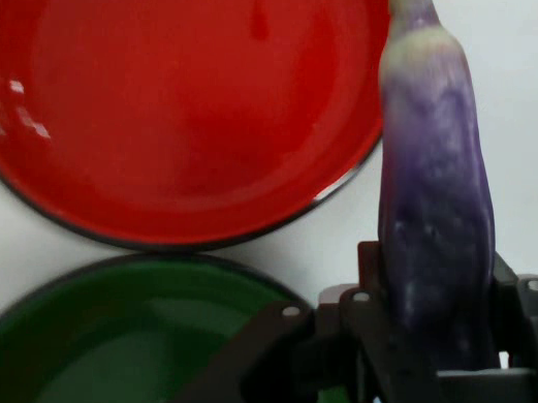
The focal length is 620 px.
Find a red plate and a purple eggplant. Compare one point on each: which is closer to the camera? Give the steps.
Red plate: pixel (186, 98), depth ≈ 34.1 cm
Purple eggplant: pixel (437, 231), depth ≈ 15.7 cm
Comparison: 15.7 < 34.1
Closer to the camera: purple eggplant
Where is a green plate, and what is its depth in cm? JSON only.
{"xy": [108, 340], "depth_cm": 32.1}
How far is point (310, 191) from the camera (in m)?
0.33
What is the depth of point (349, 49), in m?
0.34
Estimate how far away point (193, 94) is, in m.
0.34
